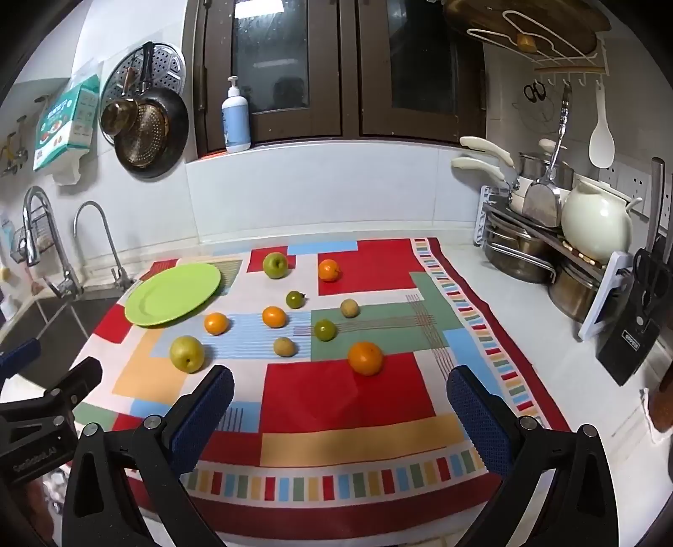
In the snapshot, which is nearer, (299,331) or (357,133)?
(299,331)

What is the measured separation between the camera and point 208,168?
490mm

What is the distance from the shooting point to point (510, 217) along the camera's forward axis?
45.7 cm

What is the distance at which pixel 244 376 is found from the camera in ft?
0.966

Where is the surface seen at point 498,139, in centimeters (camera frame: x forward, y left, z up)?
(50.7, -41.8, 39.6)

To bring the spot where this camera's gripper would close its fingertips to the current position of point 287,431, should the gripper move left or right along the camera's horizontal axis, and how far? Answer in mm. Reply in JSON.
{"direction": "left", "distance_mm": 56}

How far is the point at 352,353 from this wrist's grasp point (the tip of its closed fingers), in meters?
0.170

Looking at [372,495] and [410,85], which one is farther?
[410,85]

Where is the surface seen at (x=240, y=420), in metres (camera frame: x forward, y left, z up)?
(0.241, 0.108, -0.142)

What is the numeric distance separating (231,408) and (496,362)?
0.339 meters

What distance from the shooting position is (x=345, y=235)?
59.4 cm

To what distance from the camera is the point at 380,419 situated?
0.802 ft

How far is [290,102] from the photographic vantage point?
1.620ft

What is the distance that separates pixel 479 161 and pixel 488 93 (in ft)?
0.855

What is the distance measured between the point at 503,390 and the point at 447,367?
82 mm

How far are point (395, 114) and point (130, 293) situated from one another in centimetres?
74.3

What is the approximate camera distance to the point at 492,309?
39.3cm

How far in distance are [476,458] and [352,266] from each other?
40.8 centimetres

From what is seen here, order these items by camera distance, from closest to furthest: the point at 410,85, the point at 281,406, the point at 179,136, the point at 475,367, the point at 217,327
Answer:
the point at 281,406
the point at 475,367
the point at 217,327
the point at 179,136
the point at 410,85

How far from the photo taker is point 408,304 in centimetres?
41.4

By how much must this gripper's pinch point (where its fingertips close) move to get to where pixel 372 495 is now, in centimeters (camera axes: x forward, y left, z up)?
(4.4, -2.7, -14.4)

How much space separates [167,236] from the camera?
0.561 meters

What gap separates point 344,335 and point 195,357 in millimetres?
204

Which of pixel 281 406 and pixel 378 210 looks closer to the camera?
pixel 281 406

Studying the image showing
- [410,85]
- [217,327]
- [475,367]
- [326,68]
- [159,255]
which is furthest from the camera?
[159,255]

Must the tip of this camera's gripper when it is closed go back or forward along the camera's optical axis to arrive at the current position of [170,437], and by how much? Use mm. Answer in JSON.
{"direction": "back", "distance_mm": 72}

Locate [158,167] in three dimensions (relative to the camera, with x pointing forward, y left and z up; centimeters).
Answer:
(44.2, 42.0, 28.1)
